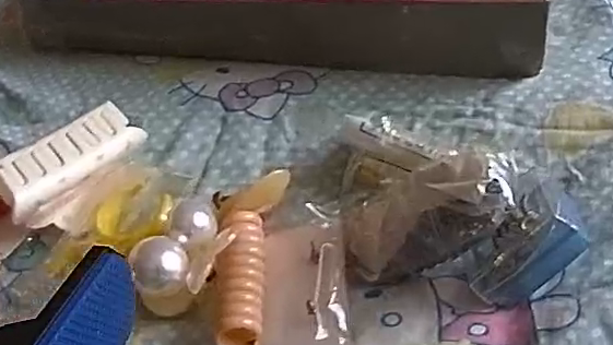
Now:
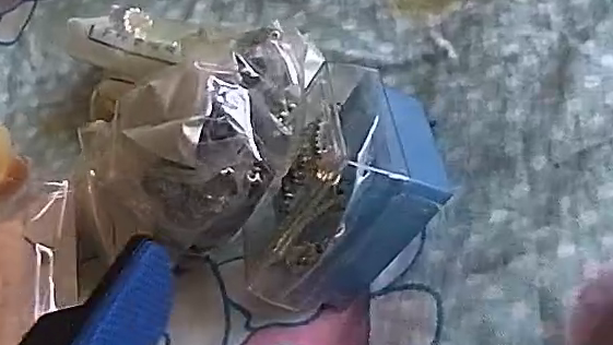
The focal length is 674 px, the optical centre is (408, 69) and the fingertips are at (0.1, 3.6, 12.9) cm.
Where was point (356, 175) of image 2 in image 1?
[552, 224]
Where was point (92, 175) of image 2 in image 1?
[358, 212]
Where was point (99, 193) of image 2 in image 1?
[379, 221]
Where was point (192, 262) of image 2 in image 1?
[420, 273]
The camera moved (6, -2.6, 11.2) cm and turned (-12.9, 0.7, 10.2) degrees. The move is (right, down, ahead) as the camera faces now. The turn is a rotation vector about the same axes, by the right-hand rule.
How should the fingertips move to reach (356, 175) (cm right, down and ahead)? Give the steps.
Same point in image 1: (552, 224)
Lens distortion: small
With the camera's turn undone = (552, 224) rotated by (12.9, -0.7, -10.2) degrees = (552, 44)
Disparity in x = 552 - 356 = 196 px
Pixels from centre = 552 - 408 = 144 px
Depth = (focal length * move right - pixels from centre * move ahead) / disparity = (674 * 6 - 144 * 11.2) / 196 = (4044 - 1612.8) / 196 = 2431.2 / 196 = 12.4 cm
Right of the camera = (x - centre x) * depth / focal length = (356 - 408) * 12.4 / 674 = -1.0 cm
Down from the camera = (y - centre y) * depth / focal length = (175 - 69) * 12.4 / 674 = 2.0 cm
Offset = (right, down, depth) - fingertips = (-1.0, 2.0, 12.4) - (0.1, 3.6, 12.9) = (-1.1, -1.6, -0.5) cm
Is that point where the fingertips would close? maybe
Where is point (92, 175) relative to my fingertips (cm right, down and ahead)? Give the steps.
Same point in image 1: (358, 212)
Lens distortion: too large to triangulate
Estimated depth ≈ 13.7 cm
Right of the camera ≈ -7.1 cm
Down from the camera ≈ 2.4 cm
Offset = (right, down, depth) - fingertips = (-7.1, 2.4, 13.7) - (0.1, 3.6, 12.9) = (-7.2, -1.2, 0.8) cm
Is that point where the fingertips would close? no
